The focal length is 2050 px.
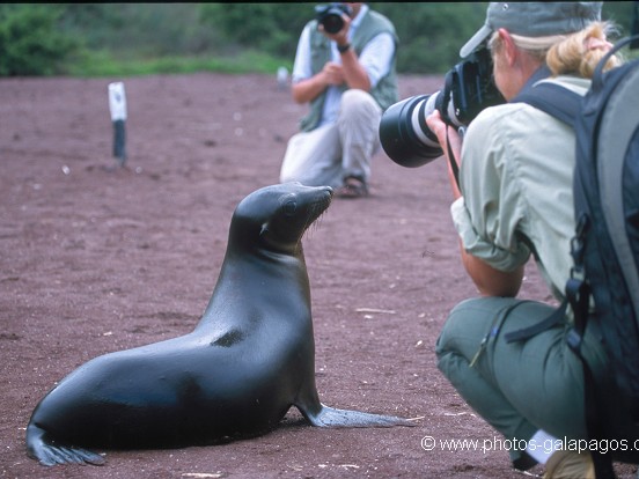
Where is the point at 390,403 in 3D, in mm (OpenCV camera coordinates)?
(246, 566, 7083)

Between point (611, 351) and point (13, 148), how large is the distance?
57.9ft

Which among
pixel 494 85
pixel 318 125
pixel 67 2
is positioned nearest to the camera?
pixel 494 85

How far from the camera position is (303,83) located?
1608 cm

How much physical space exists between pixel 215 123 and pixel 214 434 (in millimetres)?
21660

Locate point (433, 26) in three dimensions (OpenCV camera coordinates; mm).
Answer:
(3161, -5921, 56830)

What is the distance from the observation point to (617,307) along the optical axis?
14.0 feet

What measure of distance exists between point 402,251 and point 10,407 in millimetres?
5949

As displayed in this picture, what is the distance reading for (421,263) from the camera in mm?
11951

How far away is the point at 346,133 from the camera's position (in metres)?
15.8

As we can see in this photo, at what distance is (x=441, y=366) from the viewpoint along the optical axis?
17.6 feet

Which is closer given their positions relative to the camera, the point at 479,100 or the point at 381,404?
the point at 479,100

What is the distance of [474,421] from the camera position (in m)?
6.67

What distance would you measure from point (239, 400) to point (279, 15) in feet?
184

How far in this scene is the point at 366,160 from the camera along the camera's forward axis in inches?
632

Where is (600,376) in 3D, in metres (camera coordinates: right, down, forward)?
(0.62, 0.30, 4.55)

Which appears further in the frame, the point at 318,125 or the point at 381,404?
the point at 318,125

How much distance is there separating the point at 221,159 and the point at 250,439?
1470 cm

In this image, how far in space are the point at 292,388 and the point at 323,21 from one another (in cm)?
862

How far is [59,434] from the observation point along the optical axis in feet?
19.8

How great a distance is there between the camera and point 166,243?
12784 millimetres

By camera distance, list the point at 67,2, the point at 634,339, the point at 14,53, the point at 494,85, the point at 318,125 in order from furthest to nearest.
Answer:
the point at 67,2
the point at 14,53
the point at 318,125
the point at 494,85
the point at 634,339

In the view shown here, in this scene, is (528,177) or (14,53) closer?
(528,177)
